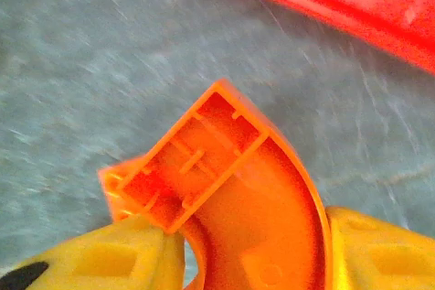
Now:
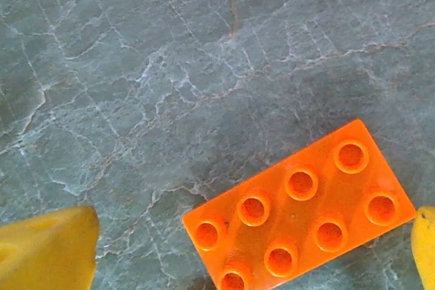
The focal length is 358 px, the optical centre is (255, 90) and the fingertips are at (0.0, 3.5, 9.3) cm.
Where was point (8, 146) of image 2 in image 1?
out of view
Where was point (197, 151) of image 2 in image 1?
[122, 129]
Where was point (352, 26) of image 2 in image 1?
[244, 65]
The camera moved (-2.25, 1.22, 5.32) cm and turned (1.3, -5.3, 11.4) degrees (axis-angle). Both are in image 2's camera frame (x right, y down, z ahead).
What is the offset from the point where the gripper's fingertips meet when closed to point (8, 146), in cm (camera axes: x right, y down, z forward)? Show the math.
Match in image 1: out of view, so can't triangulate
Estimated depth ~ 13.7 cm
Right of the camera = (x - centre x) * depth / focal length = (8 - 255) * 13.7 / 358 = -9.5 cm
Down from the camera = (y - centre y) * depth / focal length = (146 - 90) * 13.7 / 358 = 2.1 cm
From the fingertips = (right, down, depth) - fingertips = (-9.5, 2.1, 13.7) - (0.0, 3.5, 9.3) = (-9.5, -1.4, 4.4) cm
If I closed now, would that point be between the fingertips? no
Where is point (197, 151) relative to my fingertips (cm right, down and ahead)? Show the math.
Match in image 1: (122, 129)
Lens distortion: small
Without the rotation = (122, 129) rotated by (-1.3, 5.3, -11.4) degrees = (169, 158)
Shift in x = 169 - 197 = -28 px
Pixels from centre = 169 - 255 = -86 px
Depth = (focal length * move right - pixels from centre * move ahead) / shift = (358 * (-2.25) - (-86) * 5.32) / (-28) = (-805.5 - (-457.52)) / (-28) = -347.98 / (-28) = 12.4 cm
Right of the camera = (x - centre x) * depth / focal length = (197 - 255) * 12.4 / 358 = -2.0 cm
Down from the camera = (y - centre y) * depth / focal length = (151 - 90) * 12.4 / 358 = 2.1 cm
From the fingertips = (right, down, depth) - fingertips = (-2.0, 2.1, 12.4) - (0.0, 3.5, 9.3) = (-2.0, -1.4, 3.1) cm
If I closed now, would that point be between the fingertips? no
